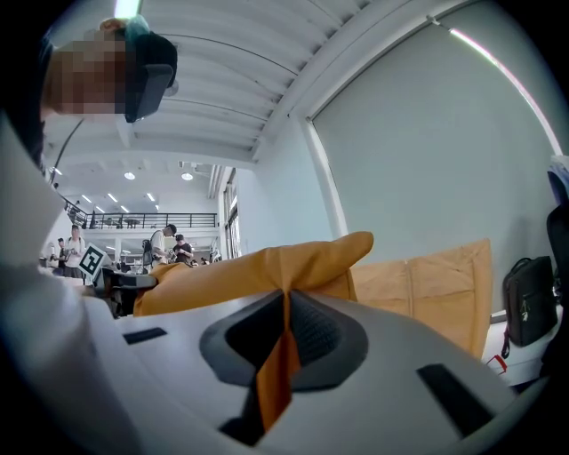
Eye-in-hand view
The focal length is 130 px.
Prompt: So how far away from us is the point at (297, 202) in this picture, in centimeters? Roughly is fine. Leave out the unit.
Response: 130

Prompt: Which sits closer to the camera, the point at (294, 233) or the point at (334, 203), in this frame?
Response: point at (334, 203)

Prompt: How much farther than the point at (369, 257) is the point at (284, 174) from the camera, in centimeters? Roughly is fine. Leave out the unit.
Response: 61

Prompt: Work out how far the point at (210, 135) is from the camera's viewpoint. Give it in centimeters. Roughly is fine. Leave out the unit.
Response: 162

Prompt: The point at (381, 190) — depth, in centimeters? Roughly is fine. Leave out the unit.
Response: 80

